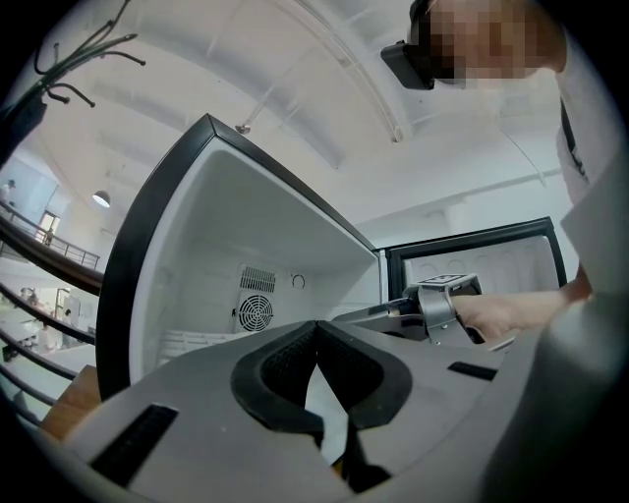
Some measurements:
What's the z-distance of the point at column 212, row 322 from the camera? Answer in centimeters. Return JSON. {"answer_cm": 25.0}
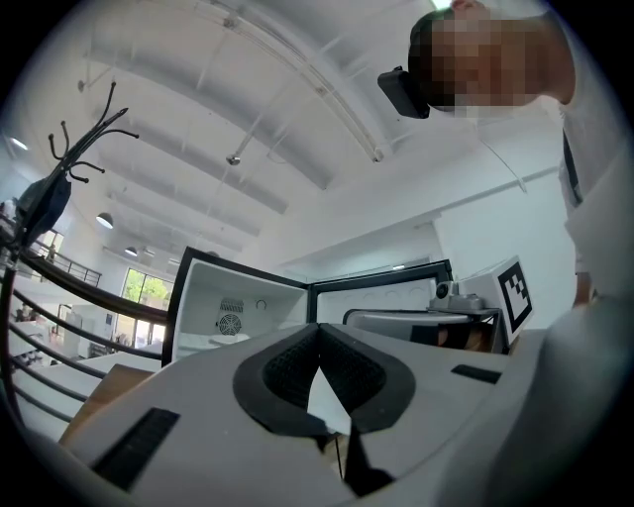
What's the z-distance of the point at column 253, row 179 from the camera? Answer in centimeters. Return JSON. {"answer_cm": 341.2}
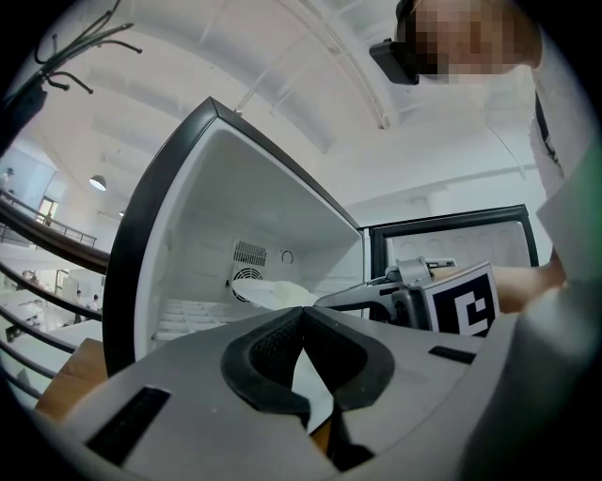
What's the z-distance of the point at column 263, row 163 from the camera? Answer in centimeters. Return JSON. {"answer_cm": 17.3}
